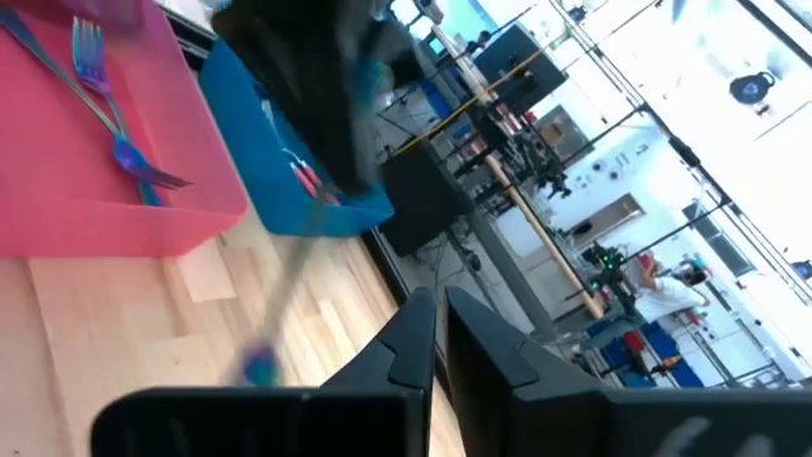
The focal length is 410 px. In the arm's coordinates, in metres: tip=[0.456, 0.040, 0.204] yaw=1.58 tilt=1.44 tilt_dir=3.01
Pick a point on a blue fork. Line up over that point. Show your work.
Blue fork: pixel (104, 90)
Going straight down, the gripper lands: below the picture
Error right in the picture ≈ -0.178 m
Error up in the picture ≈ 0.281 m
Picture right, in the arm's axes = (cos(yaw), sin(yaw)) = (cos(1.58), sin(1.58)) = (-0.009, 1.000)
Picture up, in the arm's axes = (-sin(yaw), cos(yaw)) = (-1.000, -0.009)
Move = error right × picture right + error up × picture up = -0.178 × (-0.009, 1.000) + 0.281 × (-1.000, -0.009) = (-0.279, -0.181) m
New position = tip + move = (0.456, 0.040) + (-0.279, -0.181) = (0.177, -0.141) m
Length of the move = √((-0.279)² + (-0.181)²) = 0.333 m
Already lined up (within 0.02 m)? 0.333 ≥ 0.02, so no
